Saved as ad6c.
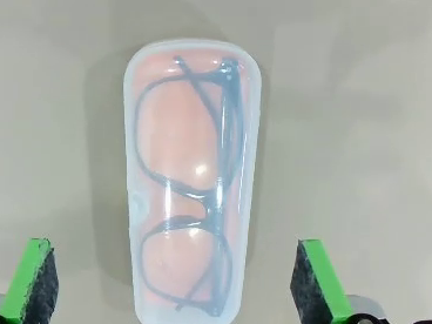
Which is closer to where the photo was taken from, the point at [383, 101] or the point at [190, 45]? point at [190, 45]
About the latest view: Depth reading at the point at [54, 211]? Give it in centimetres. 21.7
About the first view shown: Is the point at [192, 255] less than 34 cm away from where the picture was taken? Yes.
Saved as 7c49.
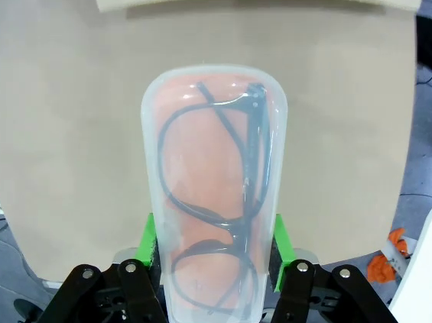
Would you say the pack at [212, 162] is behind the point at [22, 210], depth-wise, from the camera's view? No.
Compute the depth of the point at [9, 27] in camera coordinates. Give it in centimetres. 24.3
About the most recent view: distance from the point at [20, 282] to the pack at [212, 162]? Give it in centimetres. 231.4
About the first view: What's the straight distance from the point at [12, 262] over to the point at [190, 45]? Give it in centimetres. 16.0
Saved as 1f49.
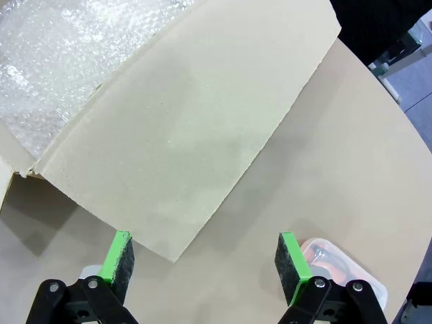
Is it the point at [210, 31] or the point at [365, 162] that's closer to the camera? point at [210, 31]
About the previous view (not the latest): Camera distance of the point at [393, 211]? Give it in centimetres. 36.4
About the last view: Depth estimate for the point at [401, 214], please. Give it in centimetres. 31.0
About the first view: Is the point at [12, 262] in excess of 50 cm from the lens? No.
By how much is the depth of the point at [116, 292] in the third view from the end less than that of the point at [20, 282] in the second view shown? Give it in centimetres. 136.0
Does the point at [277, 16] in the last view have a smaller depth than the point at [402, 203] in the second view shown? Yes.
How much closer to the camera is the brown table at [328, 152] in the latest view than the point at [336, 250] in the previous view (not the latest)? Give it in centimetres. 9.3
